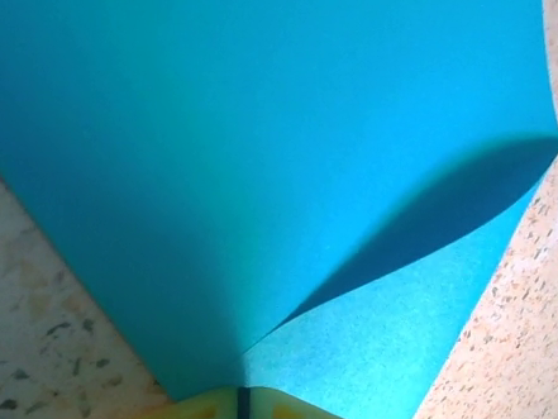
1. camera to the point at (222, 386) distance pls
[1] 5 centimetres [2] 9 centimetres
2
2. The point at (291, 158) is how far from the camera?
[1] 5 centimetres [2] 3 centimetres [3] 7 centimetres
3
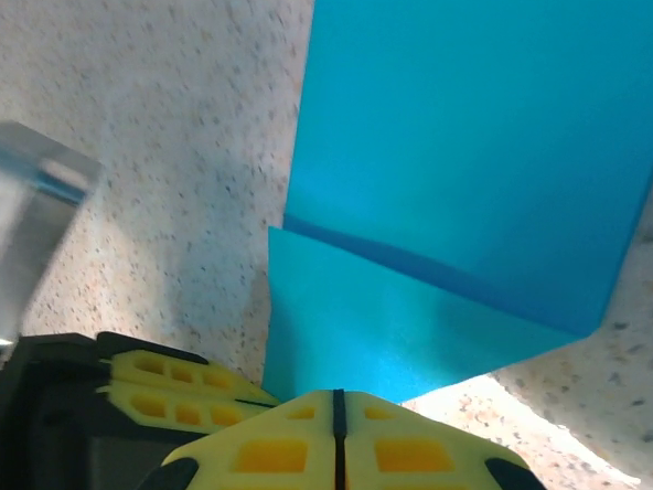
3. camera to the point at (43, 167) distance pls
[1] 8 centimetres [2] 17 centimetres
1
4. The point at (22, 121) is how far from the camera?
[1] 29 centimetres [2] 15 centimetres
1
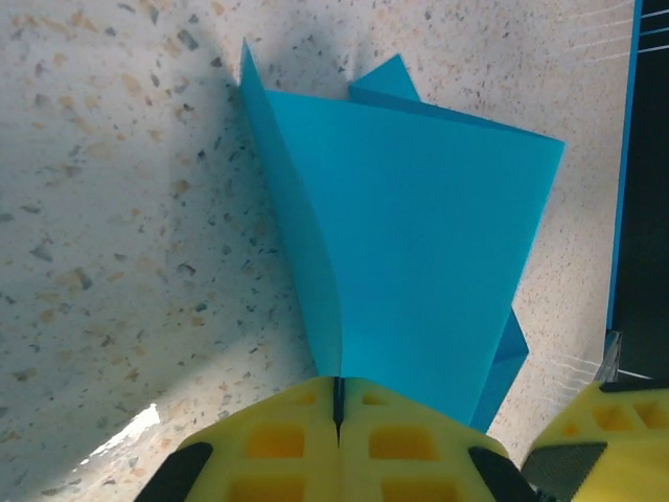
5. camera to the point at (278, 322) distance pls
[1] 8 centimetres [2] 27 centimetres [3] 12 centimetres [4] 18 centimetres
3
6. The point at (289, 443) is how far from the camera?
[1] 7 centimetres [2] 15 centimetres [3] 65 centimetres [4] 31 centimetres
1
